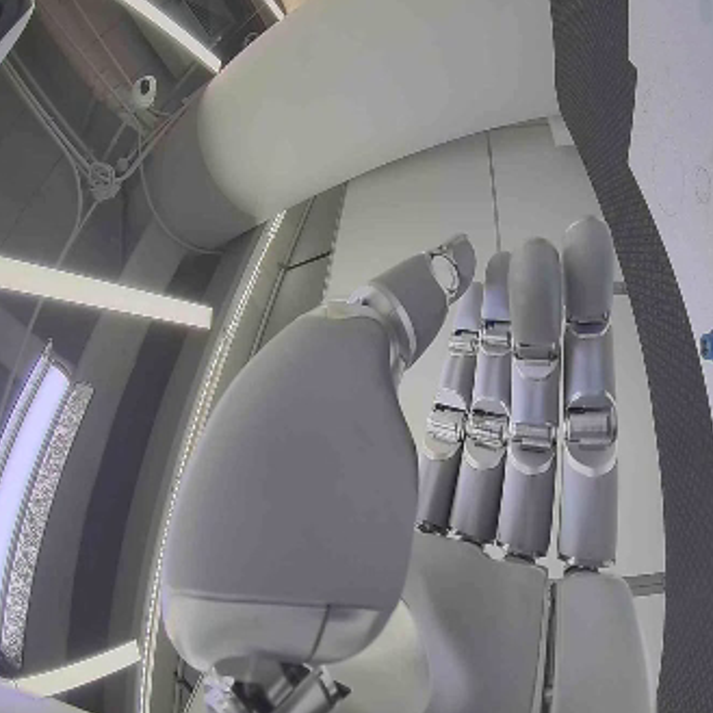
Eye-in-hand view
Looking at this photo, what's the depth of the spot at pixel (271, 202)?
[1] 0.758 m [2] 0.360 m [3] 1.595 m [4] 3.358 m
3
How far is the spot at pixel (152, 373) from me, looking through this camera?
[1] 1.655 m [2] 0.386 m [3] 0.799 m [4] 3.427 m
1
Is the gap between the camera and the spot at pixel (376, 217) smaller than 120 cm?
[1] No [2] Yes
1
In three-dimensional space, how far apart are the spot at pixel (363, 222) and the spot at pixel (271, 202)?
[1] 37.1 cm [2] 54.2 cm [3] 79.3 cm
2
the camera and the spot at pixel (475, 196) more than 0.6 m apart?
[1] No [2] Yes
2
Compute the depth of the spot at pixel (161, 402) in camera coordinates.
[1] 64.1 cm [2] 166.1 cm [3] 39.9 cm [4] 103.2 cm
2
